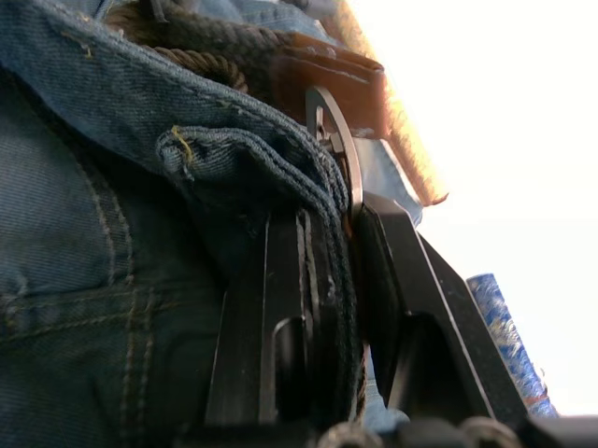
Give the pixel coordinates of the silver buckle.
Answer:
(337, 154)

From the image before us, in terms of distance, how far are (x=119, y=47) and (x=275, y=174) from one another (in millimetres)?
40

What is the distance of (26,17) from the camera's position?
0.248ft

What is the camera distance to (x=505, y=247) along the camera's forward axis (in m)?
0.580

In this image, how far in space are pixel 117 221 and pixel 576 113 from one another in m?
0.633

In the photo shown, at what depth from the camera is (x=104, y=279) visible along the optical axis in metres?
0.092

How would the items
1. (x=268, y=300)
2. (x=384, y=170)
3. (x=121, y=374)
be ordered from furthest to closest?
(x=384, y=170)
(x=121, y=374)
(x=268, y=300)

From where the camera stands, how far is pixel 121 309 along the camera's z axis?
0.091m

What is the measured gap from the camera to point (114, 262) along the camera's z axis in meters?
0.095

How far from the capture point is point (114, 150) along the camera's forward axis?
3.66 inches

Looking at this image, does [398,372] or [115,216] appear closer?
[398,372]

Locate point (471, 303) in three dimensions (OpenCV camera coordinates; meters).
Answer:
(0.029, 0.015, 0.062)

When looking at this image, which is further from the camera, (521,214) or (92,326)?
(521,214)

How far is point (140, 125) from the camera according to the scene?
0.083 metres

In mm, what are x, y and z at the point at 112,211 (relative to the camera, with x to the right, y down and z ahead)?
(-50, -1, 100)

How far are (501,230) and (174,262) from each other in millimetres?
596

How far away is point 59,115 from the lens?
0.091m

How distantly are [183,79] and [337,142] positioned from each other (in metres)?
0.038
